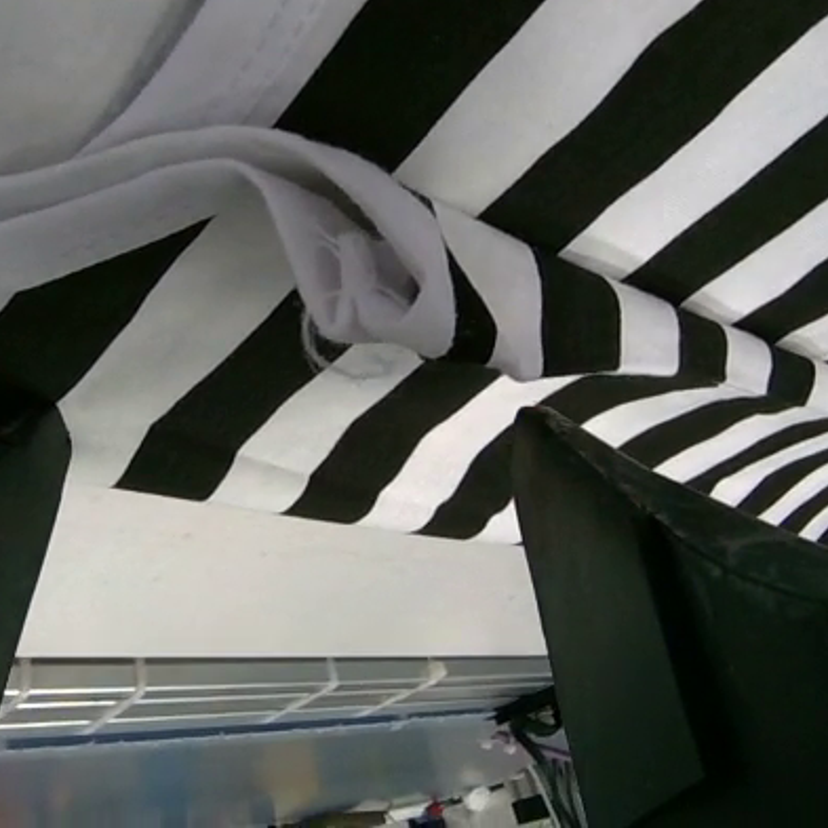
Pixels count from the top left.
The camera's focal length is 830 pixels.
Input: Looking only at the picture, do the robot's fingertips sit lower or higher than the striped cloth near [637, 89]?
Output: Lower.
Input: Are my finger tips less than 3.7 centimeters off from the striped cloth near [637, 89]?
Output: No.
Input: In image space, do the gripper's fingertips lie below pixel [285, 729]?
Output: No.
